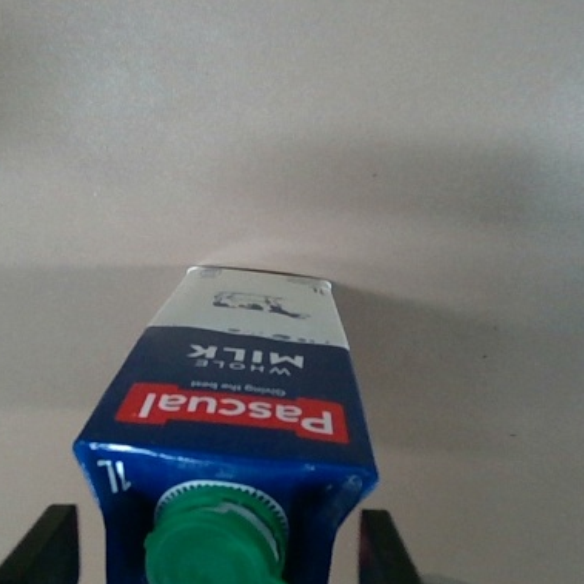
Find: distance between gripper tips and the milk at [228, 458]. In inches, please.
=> about 1.7 inches
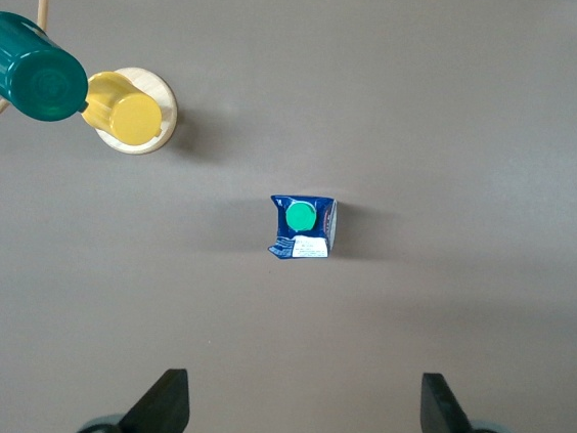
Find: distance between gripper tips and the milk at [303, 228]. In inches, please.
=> about 11.0 inches
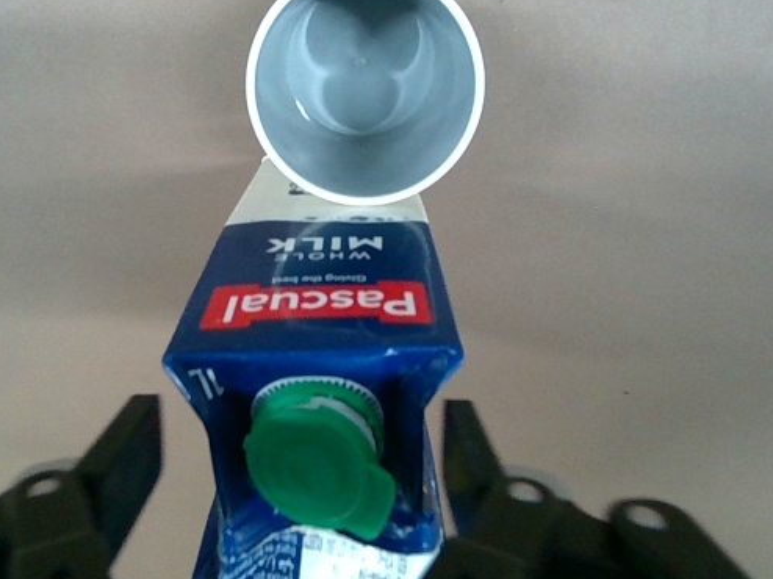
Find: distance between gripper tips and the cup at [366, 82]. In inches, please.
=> about 7.3 inches
